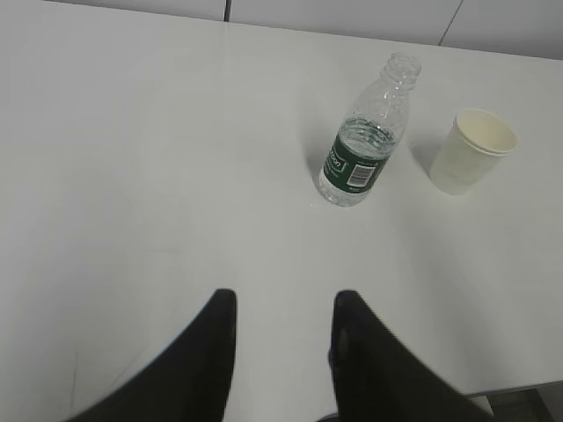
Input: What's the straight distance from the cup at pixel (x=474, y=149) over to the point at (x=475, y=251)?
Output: Approx. 0.108 metres.
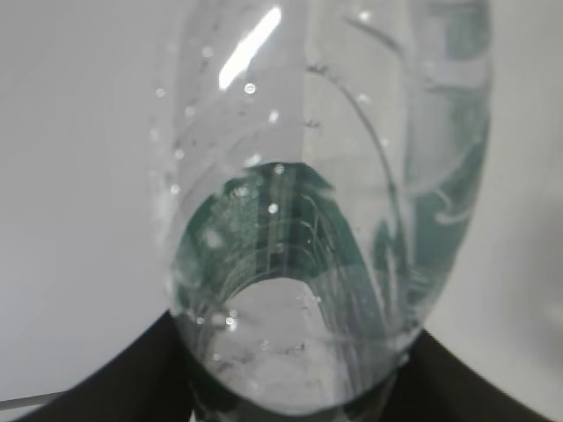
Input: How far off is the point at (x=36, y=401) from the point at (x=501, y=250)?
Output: Approx. 0.326 metres.
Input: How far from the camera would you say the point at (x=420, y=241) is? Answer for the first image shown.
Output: Approx. 0.459 metres.
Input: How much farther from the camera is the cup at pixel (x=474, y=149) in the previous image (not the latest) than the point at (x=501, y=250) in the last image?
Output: 0.234 metres.
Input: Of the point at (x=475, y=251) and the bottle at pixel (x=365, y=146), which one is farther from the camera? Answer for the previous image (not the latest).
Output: The point at (x=475, y=251).
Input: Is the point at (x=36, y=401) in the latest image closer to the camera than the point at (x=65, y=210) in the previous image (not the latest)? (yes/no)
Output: Yes.
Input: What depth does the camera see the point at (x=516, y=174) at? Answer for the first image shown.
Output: Approx. 0.566 metres.
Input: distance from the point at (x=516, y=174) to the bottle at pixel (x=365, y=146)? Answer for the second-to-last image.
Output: Approx. 0.281 metres.
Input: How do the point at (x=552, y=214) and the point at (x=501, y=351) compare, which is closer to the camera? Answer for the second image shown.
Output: The point at (x=552, y=214).
